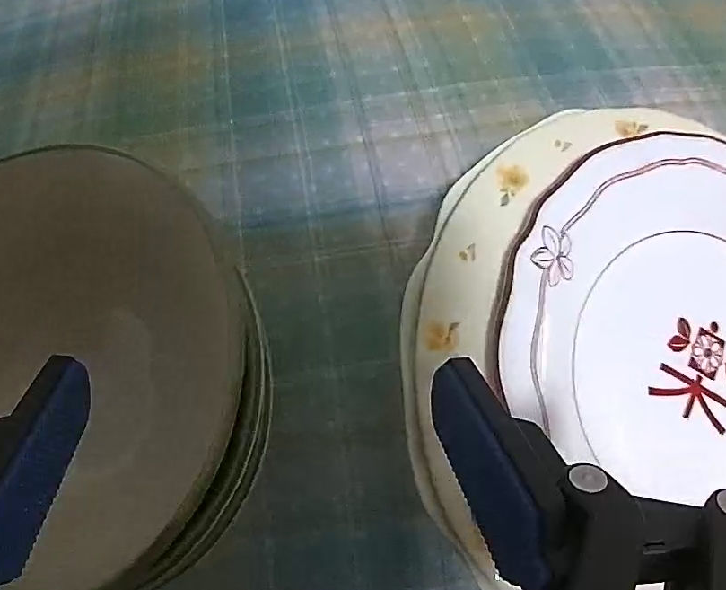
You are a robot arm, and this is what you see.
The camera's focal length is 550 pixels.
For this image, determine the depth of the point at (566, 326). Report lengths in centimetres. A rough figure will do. About 18cm
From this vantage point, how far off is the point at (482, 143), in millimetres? About 252mm
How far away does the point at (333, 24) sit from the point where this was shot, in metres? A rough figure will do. About 0.28m
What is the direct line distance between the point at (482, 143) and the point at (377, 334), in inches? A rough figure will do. About 4in
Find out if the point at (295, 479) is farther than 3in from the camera Yep
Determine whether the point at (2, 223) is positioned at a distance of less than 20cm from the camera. Yep
